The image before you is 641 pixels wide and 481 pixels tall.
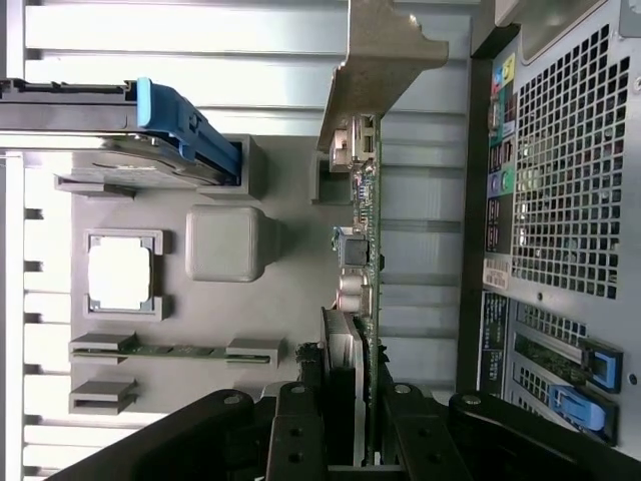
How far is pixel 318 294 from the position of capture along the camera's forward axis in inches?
11.38

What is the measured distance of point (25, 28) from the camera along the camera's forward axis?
29.7 centimetres

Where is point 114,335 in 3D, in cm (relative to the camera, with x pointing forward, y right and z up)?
(28.7, -15.0, -6.6)

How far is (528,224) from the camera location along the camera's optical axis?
0.217 metres

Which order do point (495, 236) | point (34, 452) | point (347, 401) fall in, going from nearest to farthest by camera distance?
point (347, 401)
point (495, 236)
point (34, 452)

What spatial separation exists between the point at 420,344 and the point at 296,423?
0.732 ft

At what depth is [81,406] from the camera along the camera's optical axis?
0.271 metres

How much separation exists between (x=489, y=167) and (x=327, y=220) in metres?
0.118

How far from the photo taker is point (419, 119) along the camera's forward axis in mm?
287

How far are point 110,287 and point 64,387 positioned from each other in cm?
10.2

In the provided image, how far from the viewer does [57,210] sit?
30.0cm

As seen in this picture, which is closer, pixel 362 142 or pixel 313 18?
pixel 362 142

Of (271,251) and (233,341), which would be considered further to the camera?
(233,341)

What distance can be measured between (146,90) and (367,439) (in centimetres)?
13.0

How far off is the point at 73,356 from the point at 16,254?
0.100m

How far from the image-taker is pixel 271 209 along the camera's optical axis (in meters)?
0.288

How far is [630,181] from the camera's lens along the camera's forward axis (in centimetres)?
14.3

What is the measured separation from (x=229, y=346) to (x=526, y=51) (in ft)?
0.860

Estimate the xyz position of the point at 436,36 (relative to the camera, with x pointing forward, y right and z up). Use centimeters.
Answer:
(28.4, 8.5, 15.2)

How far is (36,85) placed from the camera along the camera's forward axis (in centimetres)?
13.9

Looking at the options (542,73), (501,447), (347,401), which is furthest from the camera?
(542,73)

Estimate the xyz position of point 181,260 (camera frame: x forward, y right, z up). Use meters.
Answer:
(0.290, -0.101, -0.011)

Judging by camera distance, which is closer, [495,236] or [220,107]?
[495,236]
